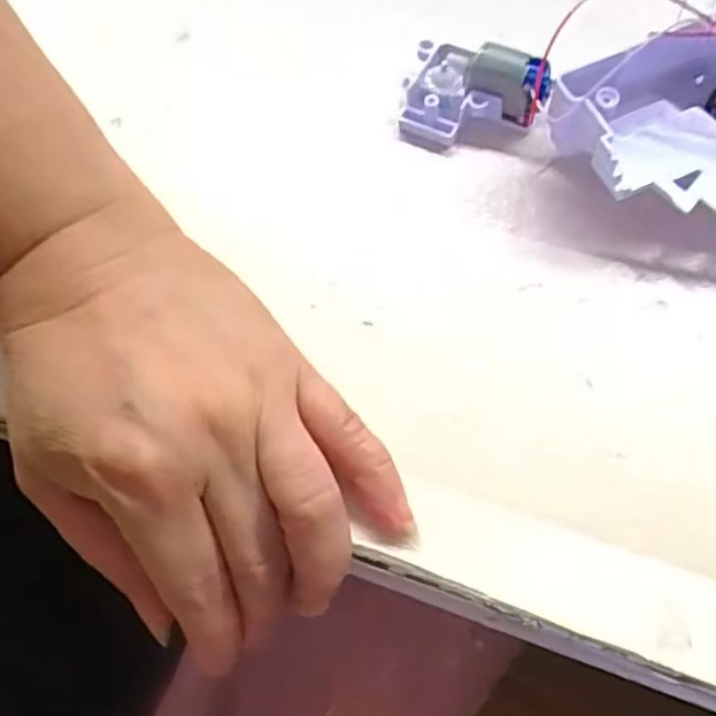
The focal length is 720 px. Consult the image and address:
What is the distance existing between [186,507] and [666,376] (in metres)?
0.146

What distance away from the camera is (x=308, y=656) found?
0.848 m

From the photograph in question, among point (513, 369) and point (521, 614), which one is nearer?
point (521, 614)

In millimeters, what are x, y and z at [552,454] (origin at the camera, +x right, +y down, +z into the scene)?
(57, 29, 207)

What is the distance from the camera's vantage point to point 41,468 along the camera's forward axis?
19.1 cm

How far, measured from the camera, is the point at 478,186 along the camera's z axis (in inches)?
10.42

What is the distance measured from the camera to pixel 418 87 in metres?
0.271

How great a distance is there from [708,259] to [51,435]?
20.4 cm

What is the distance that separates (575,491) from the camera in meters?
0.201

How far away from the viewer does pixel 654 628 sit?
0.597 feet

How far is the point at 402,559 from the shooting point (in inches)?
7.75

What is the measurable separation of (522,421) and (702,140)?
111 millimetres

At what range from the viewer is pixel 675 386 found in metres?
0.215

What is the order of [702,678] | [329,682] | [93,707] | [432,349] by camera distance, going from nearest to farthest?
[702,678] → [432,349] → [93,707] → [329,682]

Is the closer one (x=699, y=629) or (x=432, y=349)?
(x=699, y=629)

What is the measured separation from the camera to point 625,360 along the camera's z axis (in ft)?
0.724

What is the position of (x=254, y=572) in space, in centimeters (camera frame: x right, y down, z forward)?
(-2.8, 5.9, 19.1)

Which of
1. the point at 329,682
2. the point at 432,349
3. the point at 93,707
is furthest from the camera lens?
the point at 329,682

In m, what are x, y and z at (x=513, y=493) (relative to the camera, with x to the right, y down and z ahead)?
(0.045, 0.040, 0.203)

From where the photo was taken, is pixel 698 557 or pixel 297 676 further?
pixel 297 676

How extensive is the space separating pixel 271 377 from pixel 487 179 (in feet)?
0.385

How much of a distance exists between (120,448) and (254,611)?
6.4cm

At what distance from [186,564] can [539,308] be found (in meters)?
0.134
